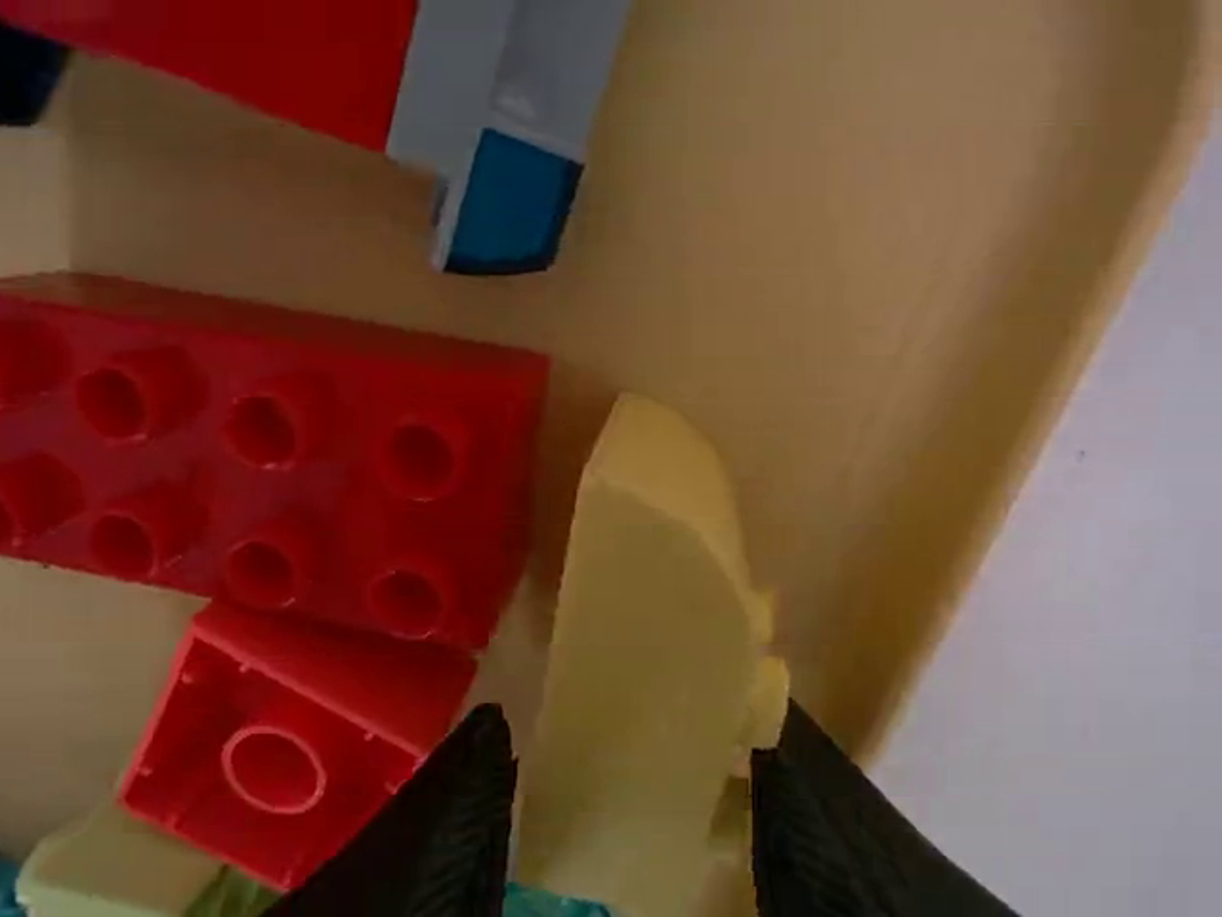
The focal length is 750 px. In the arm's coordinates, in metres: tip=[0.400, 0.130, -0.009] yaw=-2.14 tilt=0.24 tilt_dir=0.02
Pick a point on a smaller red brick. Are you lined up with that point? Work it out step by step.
Smaller red brick: at (289, 753)
Going straight down, the gripper lands at: (631, 736)
Error right in the image ≈ -0.042 m
Error up in the image ≈ -0.001 m
Image right, in the arm's axes = (cos(yaw), sin(yaw)) = (cos(-2.14), sin(-2.14)) = (-0.539, -0.842)
Image up, in the arm's axes = (-sin(yaw), cos(yaw)) = (0.842, -0.539)
Move = error right × image right + error up × image up = -0.042 × (-0.539, -0.842) + (-0.001) × (0.842, -0.539) = (0.022, 0.036) m
Target = tip + move = (0.400, 0.130) + (0.022, 0.036) = (0.422, 0.166) m
Distance to move = √(0.022² + 0.036²) = 0.042 m
Lined up (within 0.02 m)? 0.042 ≥ 0.02, so no
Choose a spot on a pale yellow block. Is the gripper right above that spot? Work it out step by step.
Pale yellow block: at (650, 650)
Going straight down, the gripper lands at: (631, 736)
Error right in the image ≈ 0.005 m
Error up in the image ≈ 0.021 m
Image right, in the arm's axes = (cos(yaw), sin(yaw)) = (cos(-2.14), sin(-2.14)) = (-0.539, -0.842)
Image up, in the arm's axes = (-sin(yaw), cos(yaw)) = (0.842, -0.539)
Move = error right × image right + error up × image up = 0.005 × (-0.539, -0.842) + 0.021 × (0.842, -0.539) = (0.015, -0.016) m
Target = tip + move = (0.400, 0.130) + (0.015, -0.016) = (0.415, 0.114) m
Distance to move = √(0.015² + (-0.016)²) = 0.022 m
Lined up (within 0.02 m)? 0.022 ≥ 0.02, so no
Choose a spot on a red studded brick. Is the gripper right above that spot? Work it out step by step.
Red studded brick: at (270, 459)
Going straight down, the gripper lands at: (631, 736)
Error right in the image ≈ -0.036 m
Error up in the image ≈ 0.038 m
Image right, in the arm's axes = (cos(yaw), sin(yaw)) = (cos(-2.14), sin(-2.14)) = (-0.539, -0.842)
Image up, in the arm's axes = (-sin(yaw), cos(yaw)) = (0.842, -0.539)
Move = error right × image right + error up × image up = -0.036 × (-0.539, -0.842) + 0.038 × (0.842, -0.539) = (0.051, 0.010) m
Target = tip + move = (0.400, 0.130) + (0.051, 0.010) = (0.451, 0.140) m
Distance to move = √(0.051² + 0.010²) = 0.052 m
Lined up (within 0.02 m)? 0.052 ≥ 0.02, so no
